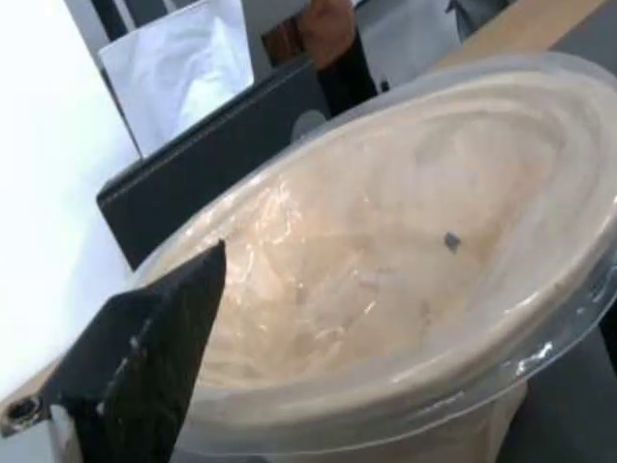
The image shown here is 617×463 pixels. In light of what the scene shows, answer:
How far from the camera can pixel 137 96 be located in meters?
0.44

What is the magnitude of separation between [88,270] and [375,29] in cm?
250.9

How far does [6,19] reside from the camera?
0.50 m

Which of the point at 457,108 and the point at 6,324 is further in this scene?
the point at 6,324

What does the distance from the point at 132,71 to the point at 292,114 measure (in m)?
0.14

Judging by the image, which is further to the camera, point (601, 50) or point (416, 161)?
point (601, 50)

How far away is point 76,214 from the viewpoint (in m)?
0.53

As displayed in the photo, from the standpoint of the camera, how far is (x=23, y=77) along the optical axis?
50.5 cm

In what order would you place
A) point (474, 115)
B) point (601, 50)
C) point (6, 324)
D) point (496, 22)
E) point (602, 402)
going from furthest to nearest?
point (496, 22) → point (6, 324) → point (601, 50) → point (474, 115) → point (602, 402)

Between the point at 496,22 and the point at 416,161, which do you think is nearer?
the point at 416,161

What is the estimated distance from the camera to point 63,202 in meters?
0.53

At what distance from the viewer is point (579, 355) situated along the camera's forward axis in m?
0.16

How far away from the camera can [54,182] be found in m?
0.52

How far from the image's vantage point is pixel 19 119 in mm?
507

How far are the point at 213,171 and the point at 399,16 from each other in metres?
2.65

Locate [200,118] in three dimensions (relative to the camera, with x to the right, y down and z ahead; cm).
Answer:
(-9.8, -7.8, 46.1)

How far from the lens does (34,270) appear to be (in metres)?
0.52

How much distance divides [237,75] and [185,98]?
0.05 meters

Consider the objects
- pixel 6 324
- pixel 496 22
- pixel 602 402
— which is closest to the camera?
pixel 602 402

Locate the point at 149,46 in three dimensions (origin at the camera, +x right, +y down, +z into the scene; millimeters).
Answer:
(-136, -120, 438)

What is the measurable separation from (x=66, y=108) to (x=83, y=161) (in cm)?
4.1

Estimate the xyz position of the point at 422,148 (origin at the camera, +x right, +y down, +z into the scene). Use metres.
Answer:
(0.050, -0.027, 0.203)

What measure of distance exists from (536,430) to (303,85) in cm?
33.5
